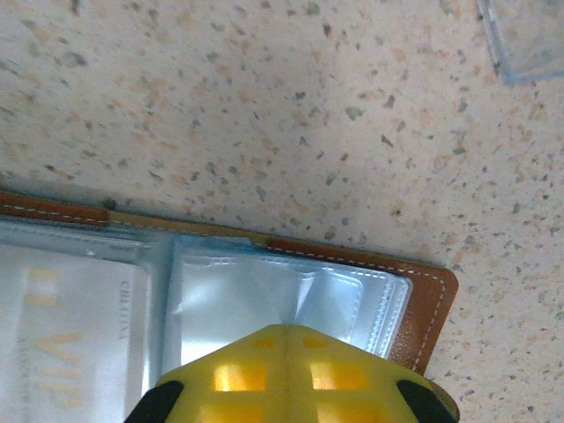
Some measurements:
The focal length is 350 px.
For the pale card at pixel <70, 344> versus point <208, 391>, closer to the camera is point <208, 391>.
Point <174, 92> is at a depth of 9 cm.
The segment joining point <424, 264> and the pale card at pixel <70, 344> has a length of 11 cm.
Along the camera's viewing axis, point <34, 395> is 10 cm out.
The image puts point <521, 329> at a depth of 11 cm.
